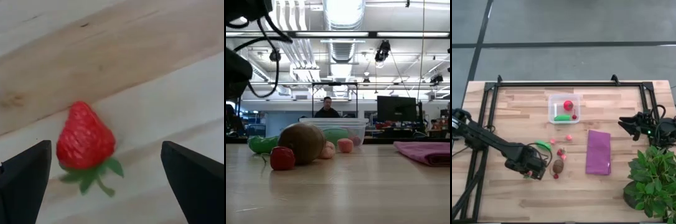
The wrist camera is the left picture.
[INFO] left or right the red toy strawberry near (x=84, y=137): left
